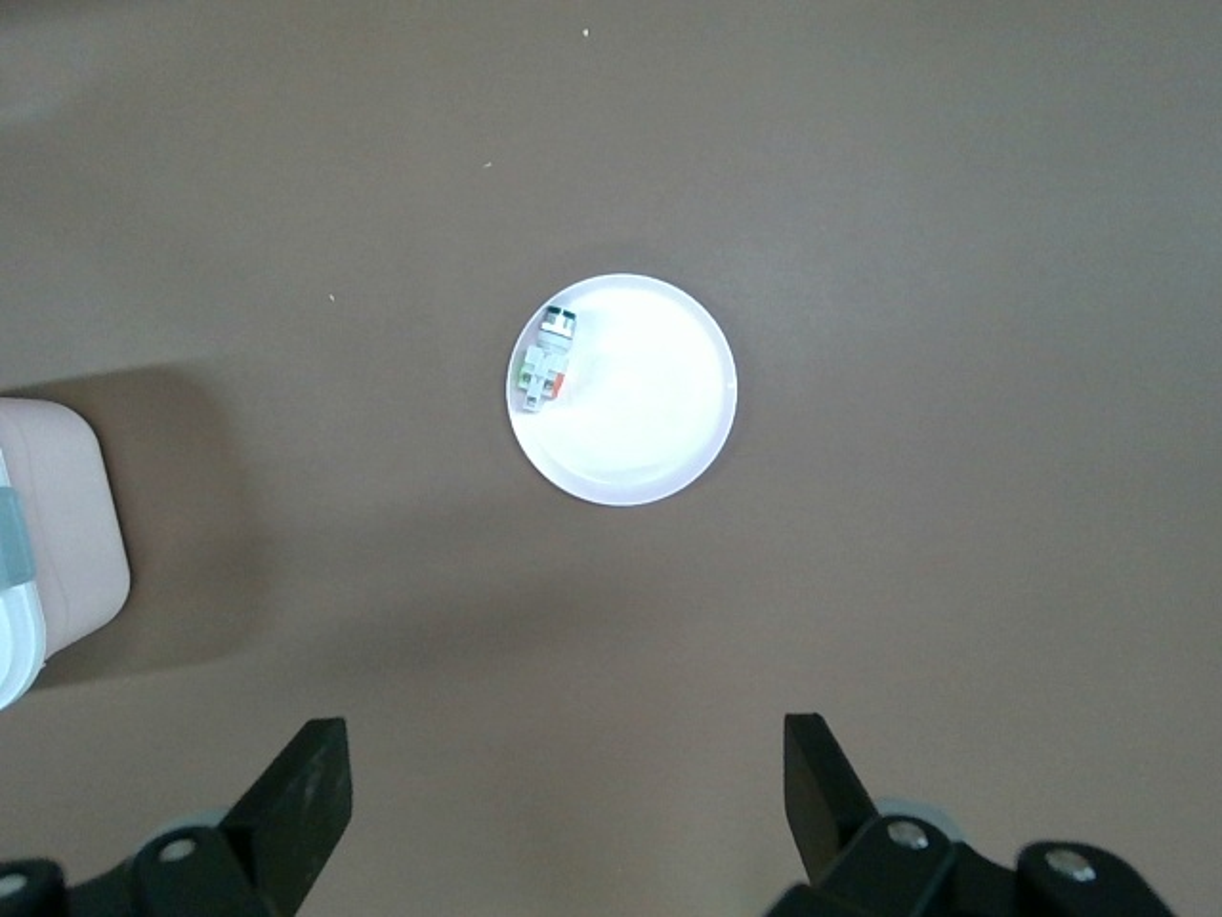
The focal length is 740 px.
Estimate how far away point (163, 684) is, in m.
0.64
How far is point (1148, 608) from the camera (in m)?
0.62
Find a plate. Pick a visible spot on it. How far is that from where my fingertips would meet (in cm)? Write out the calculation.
Where the fingertips would meet: at (566, 730), depth ~ 16.4 cm
Plate: at (638, 421), depth ~ 60.9 cm
Ahead = object depth - fingertip depth = 60.9 - 16.4 = 44.5 cm
Right of the fingertips ~ 3.0 cm
Down from the fingertips ~ -9.3 cm
Straight-line distance = sqrt(ahead**2 + right**2 + down**2) = sqrt(44.5**2 + 3.0**2 + (-9.3)**2) = 45.6 cm
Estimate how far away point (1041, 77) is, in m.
0.58
